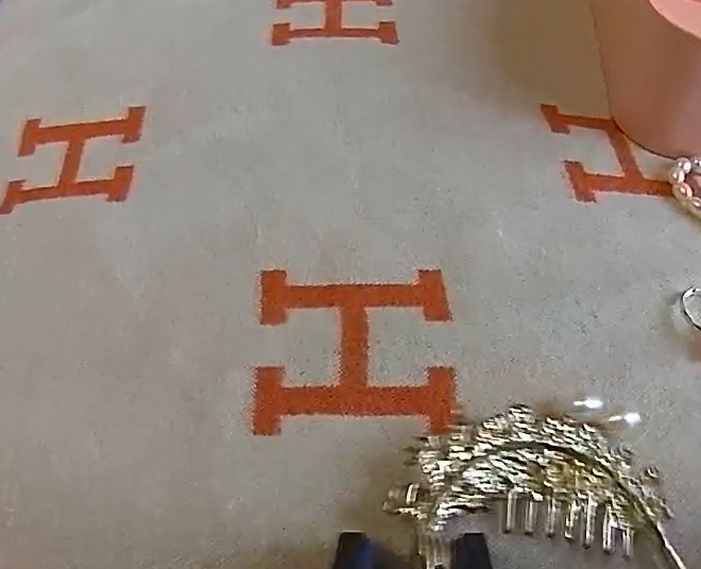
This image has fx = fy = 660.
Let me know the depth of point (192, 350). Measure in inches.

roughly 6.0 in

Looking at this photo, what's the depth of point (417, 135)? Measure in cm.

roughly 19.4 cm

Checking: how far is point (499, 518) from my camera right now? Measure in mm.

roughly 126 mm

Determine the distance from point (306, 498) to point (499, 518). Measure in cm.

roughly 4.1 cm

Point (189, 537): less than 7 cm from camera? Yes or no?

no

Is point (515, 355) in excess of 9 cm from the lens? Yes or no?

yes

